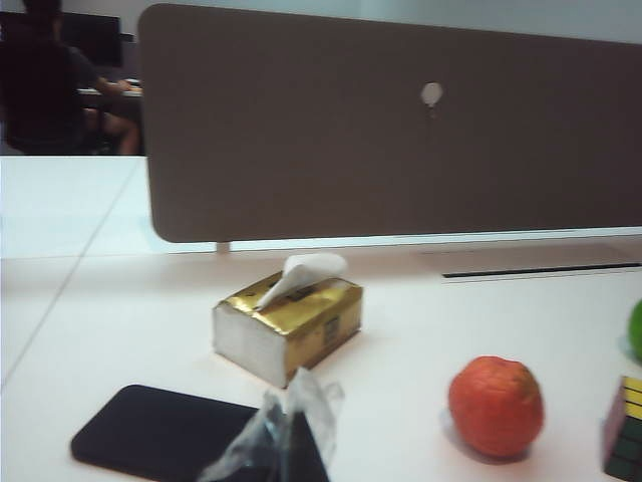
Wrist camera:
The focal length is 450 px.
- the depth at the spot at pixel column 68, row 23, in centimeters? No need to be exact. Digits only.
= 345
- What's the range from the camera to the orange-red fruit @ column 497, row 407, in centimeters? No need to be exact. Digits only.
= 34
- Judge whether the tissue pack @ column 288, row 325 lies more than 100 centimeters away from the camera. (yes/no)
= No.
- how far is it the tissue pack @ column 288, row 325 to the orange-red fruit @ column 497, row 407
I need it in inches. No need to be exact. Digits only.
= 7
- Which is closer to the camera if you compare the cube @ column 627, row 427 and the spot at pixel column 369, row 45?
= cube @ column 627, row 427
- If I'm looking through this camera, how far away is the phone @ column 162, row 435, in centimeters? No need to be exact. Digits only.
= 36
